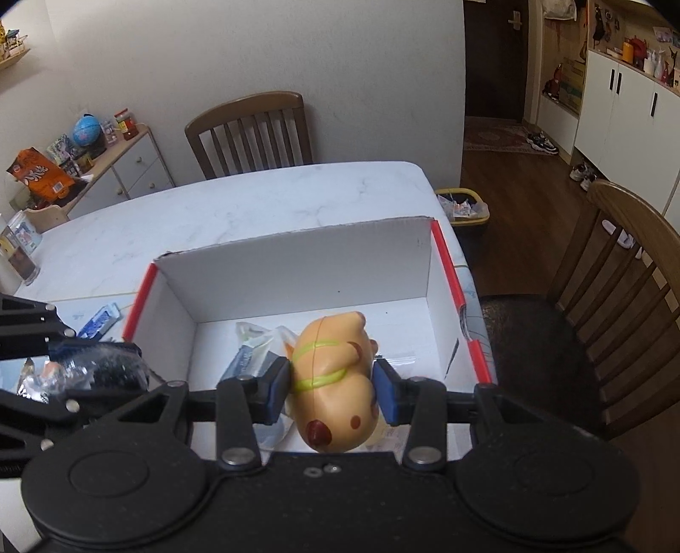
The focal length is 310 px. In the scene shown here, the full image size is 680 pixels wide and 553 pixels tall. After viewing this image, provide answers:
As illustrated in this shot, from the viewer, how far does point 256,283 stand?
0.31 metres

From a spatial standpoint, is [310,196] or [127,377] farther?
[310,196]

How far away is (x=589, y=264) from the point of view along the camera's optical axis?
1.18m

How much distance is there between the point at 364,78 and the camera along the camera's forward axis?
93.4 cm

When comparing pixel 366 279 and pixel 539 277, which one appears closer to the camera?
pixel 366 279

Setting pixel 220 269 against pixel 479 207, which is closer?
pixel 220 269

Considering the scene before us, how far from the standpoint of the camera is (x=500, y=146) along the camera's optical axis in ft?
6.50

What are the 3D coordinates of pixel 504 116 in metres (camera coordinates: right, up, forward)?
(1.559, 1.581, 2.257)

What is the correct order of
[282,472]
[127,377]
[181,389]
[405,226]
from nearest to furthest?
[282,472] < [181,389] < [127,377] < [405,226]

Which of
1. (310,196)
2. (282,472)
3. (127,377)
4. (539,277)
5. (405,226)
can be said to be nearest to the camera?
(282,472)

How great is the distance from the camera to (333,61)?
0.89 meters

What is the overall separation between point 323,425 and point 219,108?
3.819 feet

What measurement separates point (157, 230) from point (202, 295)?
29.7 centimetres

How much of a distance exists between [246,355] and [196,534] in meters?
0.24

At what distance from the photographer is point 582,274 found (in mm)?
1144

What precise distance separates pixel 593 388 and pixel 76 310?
1.04 m

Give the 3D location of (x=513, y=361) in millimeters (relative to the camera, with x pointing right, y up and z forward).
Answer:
(374, -146, 570)

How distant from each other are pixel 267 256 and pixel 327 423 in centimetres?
19.8

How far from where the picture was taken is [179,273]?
297mm

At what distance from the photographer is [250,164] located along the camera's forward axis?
3.797ft

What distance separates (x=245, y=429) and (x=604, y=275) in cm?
168.4

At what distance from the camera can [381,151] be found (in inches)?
45.79

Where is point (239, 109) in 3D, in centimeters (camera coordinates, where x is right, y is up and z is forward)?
(-33.6, 65.2, 97.4)
